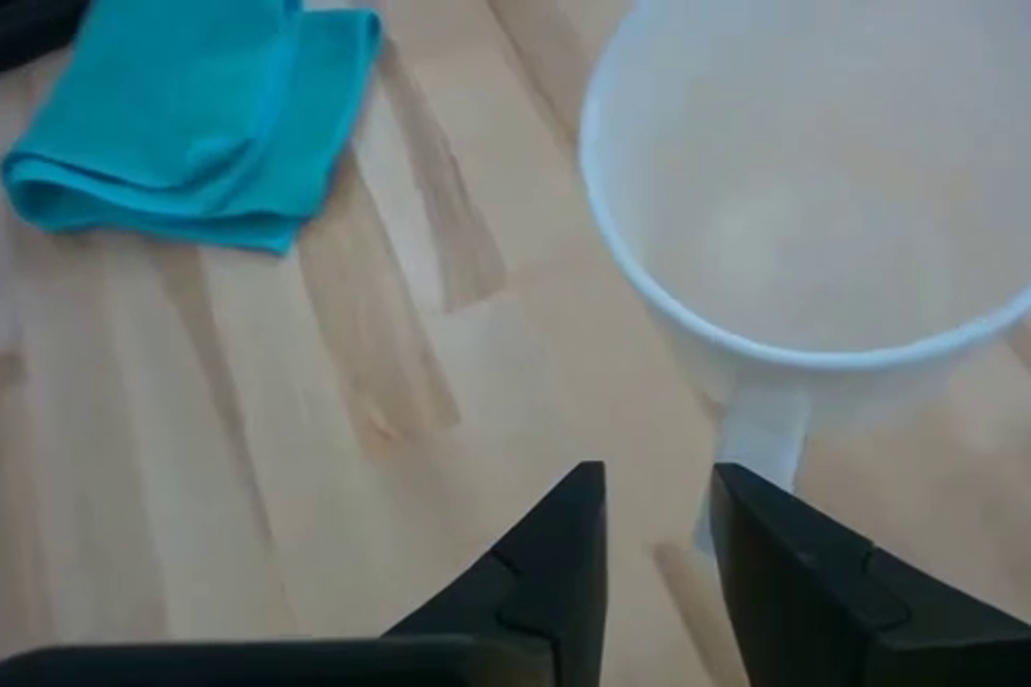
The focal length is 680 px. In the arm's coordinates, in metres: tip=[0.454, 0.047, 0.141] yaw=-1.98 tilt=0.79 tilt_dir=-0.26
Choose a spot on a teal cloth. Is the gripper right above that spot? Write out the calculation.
Teal cloth: pixel (179, 145)
Where the gripper would land: (703, 595)
Offset right in the image ≈ -0.250 m
Offset up in the image ≈ 0.214 m
Image right, in the arm's axes = (cos(yaw), sin(yaw)) = (cos(-1.98), sin(-1.98)) = (-0.398, -0.917)
Image up, in the arm's axes = (-sin(yaw), cos(yaw)) = (0.917, -0.398)
Move = offset right × image right + offset up × image up = -0.250 × (-0.398, -0.917) + 0.214 × (0.917, -0.398) = (0.296, 0.144) m
Goal = tip + move = (0.454, 0.047) + (0.296, 0.144) = (0.750, 0.191) m
Distance to move = √(0.296² + 0.144²) = 0.329 m
Lined up (within 0.02 m)? 0.329 ≥ 0.02, so no
